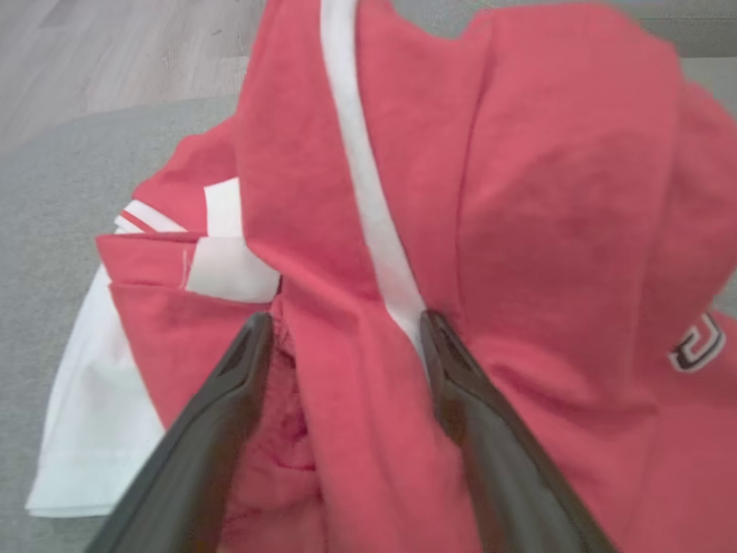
Between the point at (33, 531) and the point at (24, 58), the greater distance from the camera belongs to the point at (24, 58).
The camera sees the point at (229, 81) at a depth of 90.6 cm.
Comparing the point at (125, 139) and the point at (39, 78), the smaller distance from the camera belongs to the point at (125, 139).
Relative to the camera, the point at (174, 63) sits at a depth of 95.0 cm.
The picture puts the point at (18, 478) at a depth of 12.6 cm.
distance from the point at (229, 81) to the point at (174, 63) is roughly 18.6 cm
